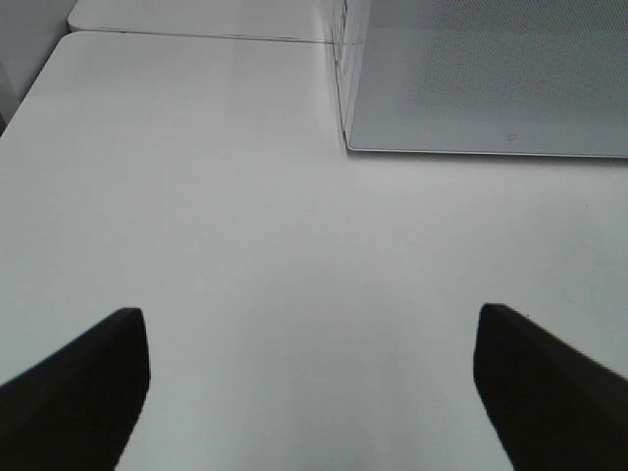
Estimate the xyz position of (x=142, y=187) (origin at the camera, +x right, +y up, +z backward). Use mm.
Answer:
(-162, 25, -464)

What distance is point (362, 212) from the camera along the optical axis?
460 mm

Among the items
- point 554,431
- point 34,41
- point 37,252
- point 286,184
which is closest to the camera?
point 554,431

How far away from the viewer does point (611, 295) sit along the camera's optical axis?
1.342 feet

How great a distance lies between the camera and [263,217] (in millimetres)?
449

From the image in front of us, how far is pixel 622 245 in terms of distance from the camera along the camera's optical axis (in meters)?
0.447

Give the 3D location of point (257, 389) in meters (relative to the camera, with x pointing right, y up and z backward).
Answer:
(-0.038, -0.122, -0.339)

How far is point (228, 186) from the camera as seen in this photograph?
0.472 meters

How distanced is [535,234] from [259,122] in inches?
12.07

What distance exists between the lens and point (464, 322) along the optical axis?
386 millimetres

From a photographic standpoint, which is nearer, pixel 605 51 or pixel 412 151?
pixel 605 51

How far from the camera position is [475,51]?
1.379 ft

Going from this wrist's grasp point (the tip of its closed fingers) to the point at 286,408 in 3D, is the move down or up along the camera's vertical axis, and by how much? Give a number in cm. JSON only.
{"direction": "down", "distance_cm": 10.1}

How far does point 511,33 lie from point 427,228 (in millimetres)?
179

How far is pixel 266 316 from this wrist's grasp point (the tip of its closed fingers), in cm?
26.5

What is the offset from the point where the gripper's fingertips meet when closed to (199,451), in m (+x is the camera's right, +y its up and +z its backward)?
(-0.071, -0.119, -0.190)

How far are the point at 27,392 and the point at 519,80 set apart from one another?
45.7cm

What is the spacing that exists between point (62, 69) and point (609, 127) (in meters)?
0.612

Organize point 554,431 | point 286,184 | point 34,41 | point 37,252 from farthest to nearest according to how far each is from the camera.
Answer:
point 34,41 → point 286,184 → point 37,252 → point 554,431

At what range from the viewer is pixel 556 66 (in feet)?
1.423

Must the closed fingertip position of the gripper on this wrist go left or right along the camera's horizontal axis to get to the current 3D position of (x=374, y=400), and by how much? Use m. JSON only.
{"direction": "right", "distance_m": 0.043}

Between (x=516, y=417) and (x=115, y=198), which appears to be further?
(x=115, y=198)

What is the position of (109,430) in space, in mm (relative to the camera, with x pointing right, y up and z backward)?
(-40, -42, -96)

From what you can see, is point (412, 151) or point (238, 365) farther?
point (412, 151)

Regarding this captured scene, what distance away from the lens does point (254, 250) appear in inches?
16.60

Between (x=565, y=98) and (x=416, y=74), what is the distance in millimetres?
148

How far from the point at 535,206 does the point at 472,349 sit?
0.403 meters
